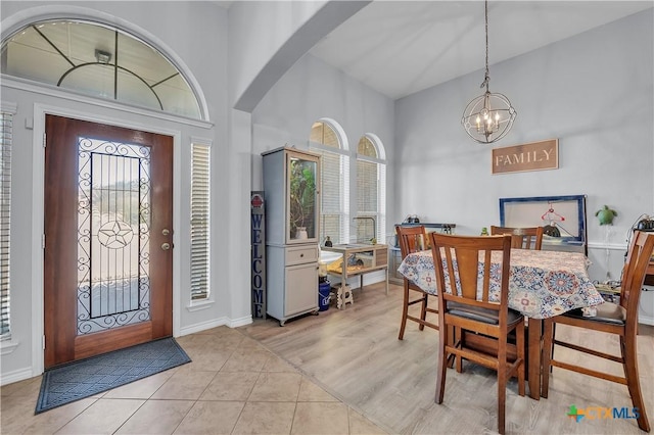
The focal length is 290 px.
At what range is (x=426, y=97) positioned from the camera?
5.26m

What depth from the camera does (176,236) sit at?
2.92 metres

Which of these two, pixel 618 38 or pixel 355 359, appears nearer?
pixel 355 359

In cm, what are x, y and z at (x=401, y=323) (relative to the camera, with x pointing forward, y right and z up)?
(310, 80, -114)

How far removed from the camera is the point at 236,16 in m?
3.14

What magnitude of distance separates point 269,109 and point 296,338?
9.19 ft

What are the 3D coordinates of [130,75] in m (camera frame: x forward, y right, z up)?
(2.70, -1.84, 1.34)

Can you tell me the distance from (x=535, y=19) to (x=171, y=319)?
5390 mm

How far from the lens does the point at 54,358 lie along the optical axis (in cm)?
232

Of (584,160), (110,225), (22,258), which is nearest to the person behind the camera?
(22,258)

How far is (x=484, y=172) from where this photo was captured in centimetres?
457

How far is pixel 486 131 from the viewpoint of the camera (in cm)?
306

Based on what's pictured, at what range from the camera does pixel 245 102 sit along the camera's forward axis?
315 centimetres

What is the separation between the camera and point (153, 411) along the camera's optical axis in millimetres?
1845

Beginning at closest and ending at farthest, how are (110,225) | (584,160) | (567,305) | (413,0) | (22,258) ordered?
(567,305), (22,258), (110,225), (413,0), (584,160)

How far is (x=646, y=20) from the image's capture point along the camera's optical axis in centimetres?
332

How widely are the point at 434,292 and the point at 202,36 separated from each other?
3.47m

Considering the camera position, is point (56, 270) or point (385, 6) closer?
point (56, 270)

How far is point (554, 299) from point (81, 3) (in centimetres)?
416

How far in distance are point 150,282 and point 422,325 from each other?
8.96 feet

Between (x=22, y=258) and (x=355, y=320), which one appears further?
(x=355, y=320)

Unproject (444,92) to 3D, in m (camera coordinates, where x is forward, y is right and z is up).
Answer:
(5.04, 2.05, 2.19)

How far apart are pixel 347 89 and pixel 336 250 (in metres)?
2.75
